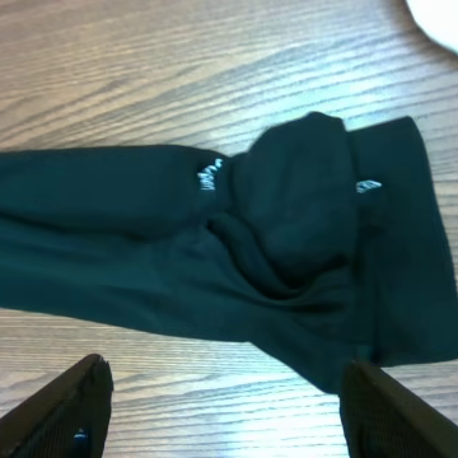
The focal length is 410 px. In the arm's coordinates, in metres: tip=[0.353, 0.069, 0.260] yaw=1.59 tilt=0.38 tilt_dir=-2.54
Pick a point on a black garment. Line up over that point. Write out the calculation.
Black garment: pixel (271, 247)
Spot straight below the gripper: (290, 237)
Offset right in the image ≈ -0.015 m
Offset up in the image ≈ -0.009 m
Image right, in the arm's axes = (cos(yaw), sin(yaw)) = (cos(1.59), sin(1.59)) = (-0.019, 1.000)
Image up, in the arm's axes = (-sin(yaw), cos(yaw)) = (-1.000, -0.019)
Move = offset right · image right + offset up · image up = -0.015 · (-0.019, 1.000) + (-0.009) · (-1.000, -0.019) = (0.009, -0.015) m
New position = tip + move = (0.353, 0.069) + (0.009, -0.015) = (0.362, 0.054) m
Length of the move = √(0.009² + (-0.015)²) = 0.017 m
Already lined up (within 0.02 m)? 0.017 < 0.02, so yes
